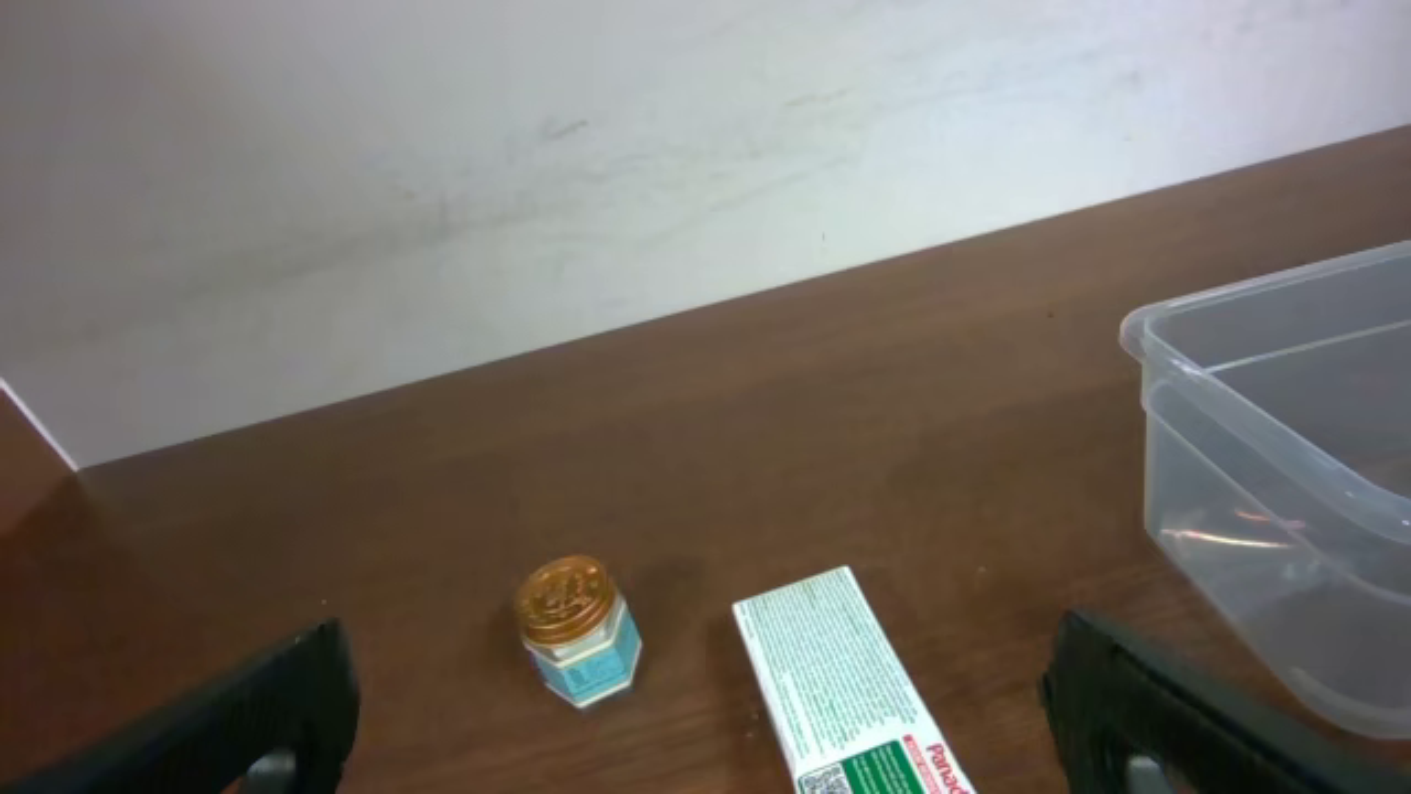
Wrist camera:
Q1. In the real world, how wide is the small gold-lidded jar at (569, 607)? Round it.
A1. About 4 cm.

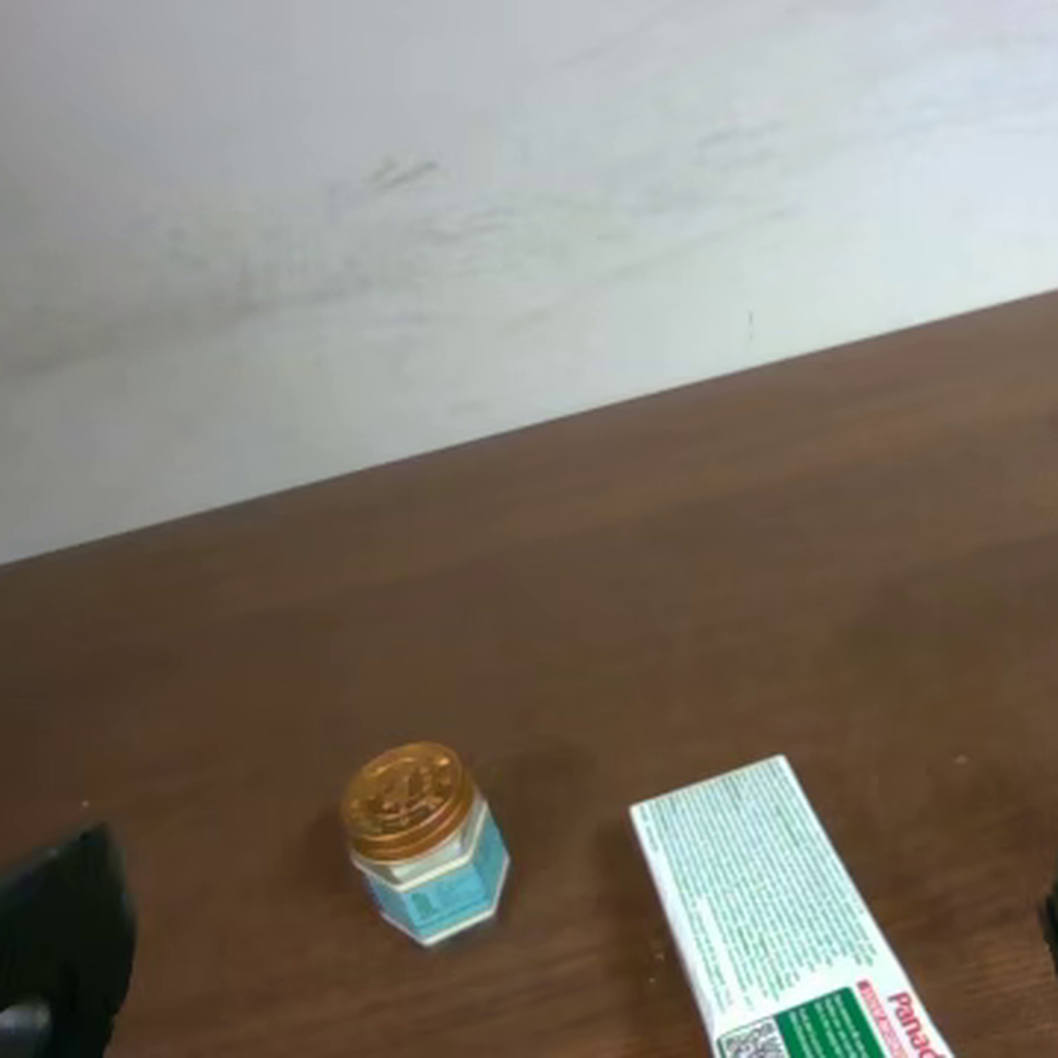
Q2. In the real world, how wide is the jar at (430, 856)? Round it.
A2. About 4 cm.

